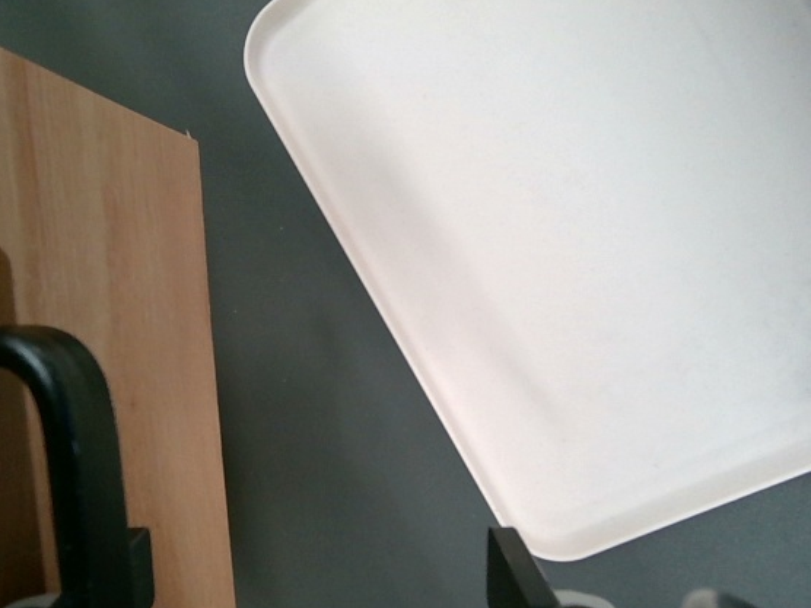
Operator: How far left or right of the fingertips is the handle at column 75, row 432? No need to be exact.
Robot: Left by 0.04 meters
